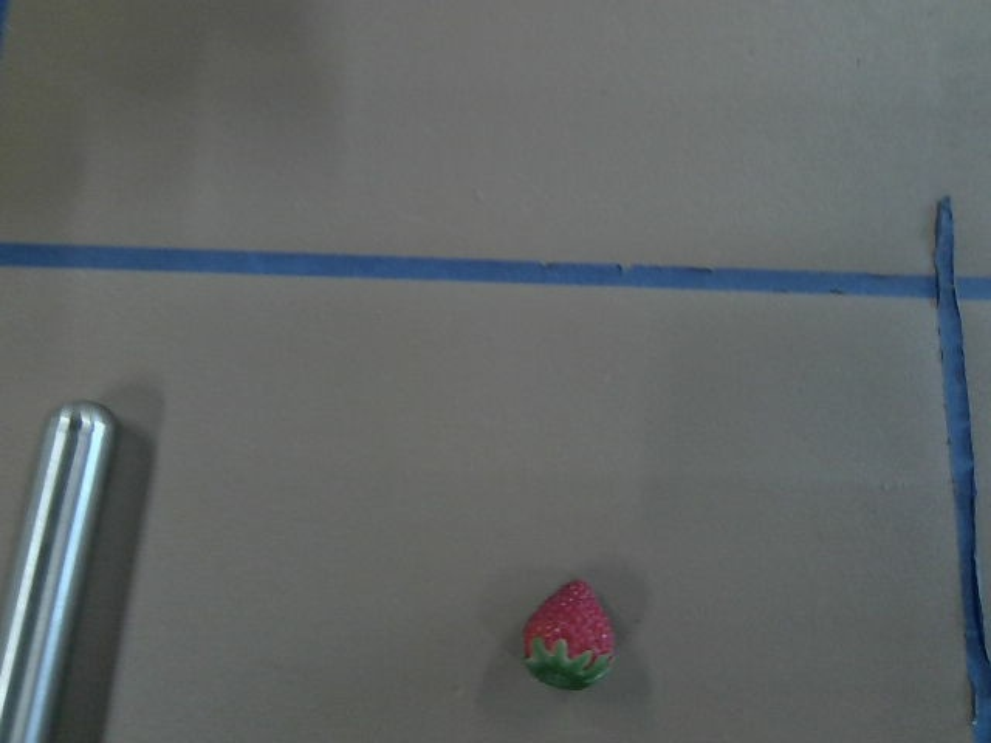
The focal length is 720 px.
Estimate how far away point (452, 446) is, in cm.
27.5
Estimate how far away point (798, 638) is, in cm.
26.6
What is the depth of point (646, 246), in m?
0.292
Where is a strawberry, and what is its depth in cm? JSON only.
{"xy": [569, 633], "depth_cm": 24.1}
